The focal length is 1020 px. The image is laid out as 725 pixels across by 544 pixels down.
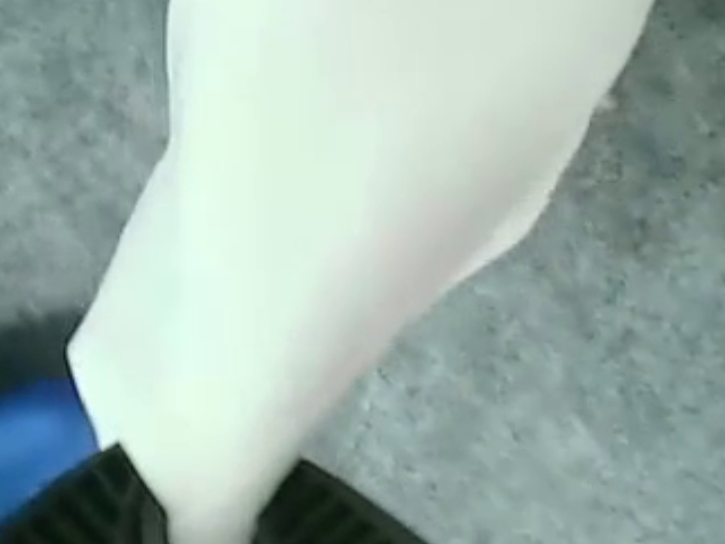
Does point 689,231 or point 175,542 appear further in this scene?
point 689,231

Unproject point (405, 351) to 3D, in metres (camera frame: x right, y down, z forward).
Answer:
(0.010, 0.018, 0.233)

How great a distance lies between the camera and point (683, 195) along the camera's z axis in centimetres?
22.0

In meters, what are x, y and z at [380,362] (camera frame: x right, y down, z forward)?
(0.004, 0.021, 0.235)

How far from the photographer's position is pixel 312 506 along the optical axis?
11.7 cm

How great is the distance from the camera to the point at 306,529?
11.3 cm

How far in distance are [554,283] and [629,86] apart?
0.044 meters

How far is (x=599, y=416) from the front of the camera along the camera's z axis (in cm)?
23.5

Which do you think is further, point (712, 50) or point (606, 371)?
point (606, 371)

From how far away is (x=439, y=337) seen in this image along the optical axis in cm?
23.2

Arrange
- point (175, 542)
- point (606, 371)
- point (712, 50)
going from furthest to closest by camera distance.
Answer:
point (606, 371) > point (712, 50) > point (175, 542)

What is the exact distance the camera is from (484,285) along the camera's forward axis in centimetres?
22.8

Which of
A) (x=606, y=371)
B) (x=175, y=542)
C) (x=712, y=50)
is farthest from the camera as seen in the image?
(x=606, y=371)

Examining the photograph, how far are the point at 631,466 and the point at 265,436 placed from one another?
0.138 meters

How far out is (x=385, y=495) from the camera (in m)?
0.245

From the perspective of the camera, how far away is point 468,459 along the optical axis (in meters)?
0.240

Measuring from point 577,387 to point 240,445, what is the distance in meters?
0.128

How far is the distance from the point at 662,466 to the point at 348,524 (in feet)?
0.467

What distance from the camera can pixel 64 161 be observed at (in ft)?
0.731

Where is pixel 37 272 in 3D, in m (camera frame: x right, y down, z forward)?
(-0.076, 0.000, 0.232)
